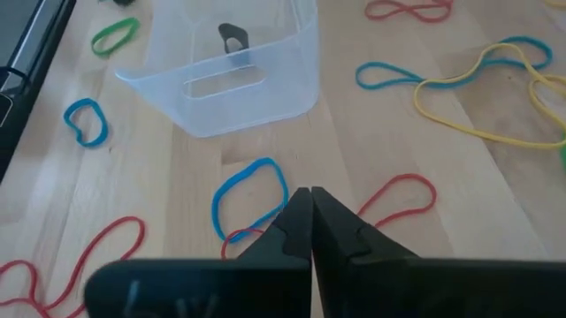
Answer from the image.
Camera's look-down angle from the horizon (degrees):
58 deg
